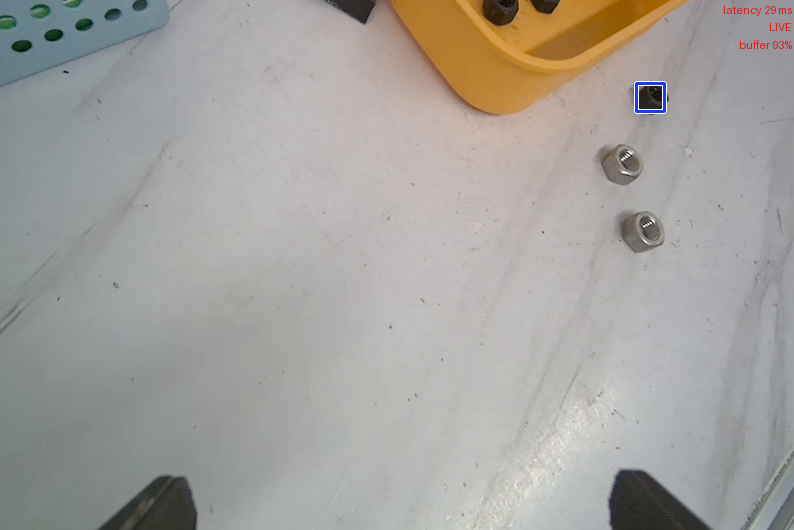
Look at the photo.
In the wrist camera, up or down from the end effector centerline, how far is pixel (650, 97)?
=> Up 2 cm
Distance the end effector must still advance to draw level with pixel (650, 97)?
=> Approx. 29 cm
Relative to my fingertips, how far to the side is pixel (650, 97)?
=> Right 21 cm
